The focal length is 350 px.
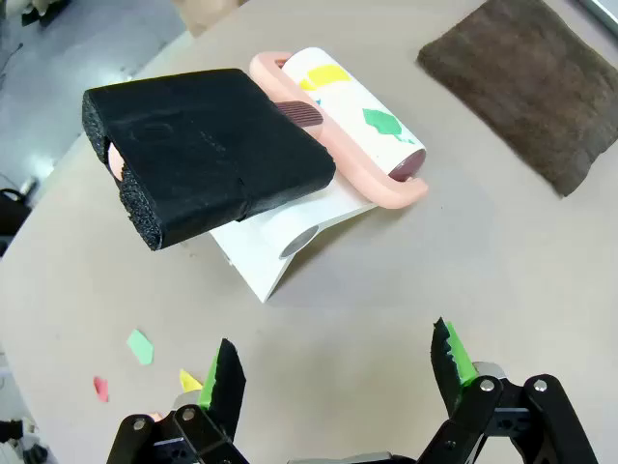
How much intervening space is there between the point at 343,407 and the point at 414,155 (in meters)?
0.174

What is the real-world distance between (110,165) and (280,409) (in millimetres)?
200

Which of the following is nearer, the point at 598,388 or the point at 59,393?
the point at 598,388

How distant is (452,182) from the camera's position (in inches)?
9.24

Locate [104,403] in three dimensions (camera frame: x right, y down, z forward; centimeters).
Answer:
(-19.3, 14.0, 25.8)

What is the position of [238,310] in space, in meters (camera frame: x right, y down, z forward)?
(-0.056, 0.044, 0.248)

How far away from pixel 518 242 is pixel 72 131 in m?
1.483

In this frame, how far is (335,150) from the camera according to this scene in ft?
0.564

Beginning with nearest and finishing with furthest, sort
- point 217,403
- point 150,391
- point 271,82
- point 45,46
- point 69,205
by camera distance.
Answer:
point 217,403
point 271,82
point 150,391
point 69,205
point 45,46

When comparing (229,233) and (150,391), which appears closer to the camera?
(229,233)

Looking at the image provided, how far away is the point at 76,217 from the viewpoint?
281mm

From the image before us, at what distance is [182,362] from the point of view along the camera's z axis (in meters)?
0.250

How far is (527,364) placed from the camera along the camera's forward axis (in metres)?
0.212

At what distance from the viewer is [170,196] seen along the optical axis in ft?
0.321

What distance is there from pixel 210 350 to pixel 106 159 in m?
0.177

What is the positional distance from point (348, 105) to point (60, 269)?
0.302 metres

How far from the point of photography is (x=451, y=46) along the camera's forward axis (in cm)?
23.5

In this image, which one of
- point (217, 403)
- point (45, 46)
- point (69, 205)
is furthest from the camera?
point (45, 46)

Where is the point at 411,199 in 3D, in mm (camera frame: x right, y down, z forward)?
(51, -27, 180)

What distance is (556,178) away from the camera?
0.211m

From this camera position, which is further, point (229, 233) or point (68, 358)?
point (68, 358)

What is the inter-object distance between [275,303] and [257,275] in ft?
0.095

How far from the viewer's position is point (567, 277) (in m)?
0.214
